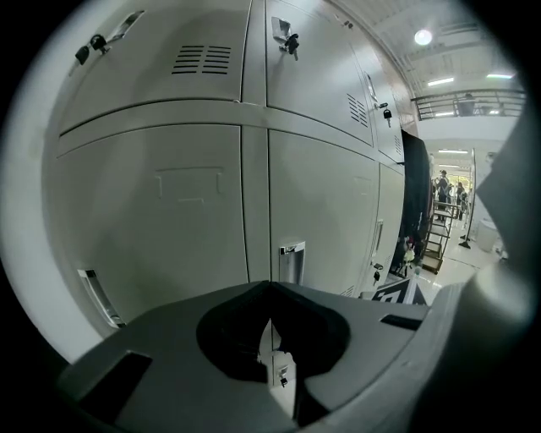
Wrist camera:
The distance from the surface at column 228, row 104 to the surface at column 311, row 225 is 7.4 inches.
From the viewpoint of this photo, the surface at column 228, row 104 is 4.4 inches away.
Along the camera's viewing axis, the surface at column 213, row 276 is 5.5 inches out.
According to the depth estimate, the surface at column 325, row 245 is 8.0 inches from the camera.
